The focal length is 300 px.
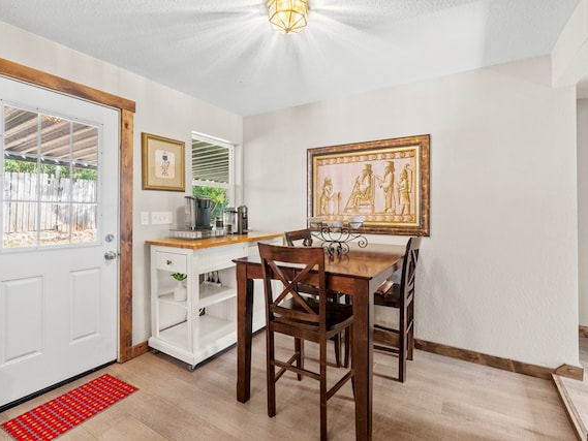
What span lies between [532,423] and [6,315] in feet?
10.6

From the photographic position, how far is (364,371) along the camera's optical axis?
1.52 m

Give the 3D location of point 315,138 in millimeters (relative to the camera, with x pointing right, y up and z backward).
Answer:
(227, 859, -3144)

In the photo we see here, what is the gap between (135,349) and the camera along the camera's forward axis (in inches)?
97.9

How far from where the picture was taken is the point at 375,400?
76.4 inches

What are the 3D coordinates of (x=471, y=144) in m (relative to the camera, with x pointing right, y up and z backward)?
(1.43, 0.62, -2.41)

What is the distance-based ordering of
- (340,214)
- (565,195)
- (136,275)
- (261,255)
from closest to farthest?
(261,255) < (565,195) < (136,275) < (340,214)

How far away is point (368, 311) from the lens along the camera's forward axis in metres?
1.49

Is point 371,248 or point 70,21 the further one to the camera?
point 371,248

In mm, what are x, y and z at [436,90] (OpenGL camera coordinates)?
(1211, 1106, -2544)

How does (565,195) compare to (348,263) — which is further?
(565,195)

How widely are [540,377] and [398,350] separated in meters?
1.10

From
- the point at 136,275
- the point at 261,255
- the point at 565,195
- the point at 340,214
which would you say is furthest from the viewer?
the point at 340,214

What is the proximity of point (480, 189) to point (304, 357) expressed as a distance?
1927mm

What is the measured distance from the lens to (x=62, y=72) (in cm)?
207

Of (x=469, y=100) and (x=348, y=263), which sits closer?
(x=348, y=263)

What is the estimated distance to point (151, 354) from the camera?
2.54m

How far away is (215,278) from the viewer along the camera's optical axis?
308 cm

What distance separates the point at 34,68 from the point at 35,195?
0.83 m

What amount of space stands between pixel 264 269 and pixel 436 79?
218cm

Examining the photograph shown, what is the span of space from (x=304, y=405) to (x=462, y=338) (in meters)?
1.46

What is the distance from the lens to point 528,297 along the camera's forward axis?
88.3 inches

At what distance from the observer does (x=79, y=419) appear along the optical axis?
5.71 feet
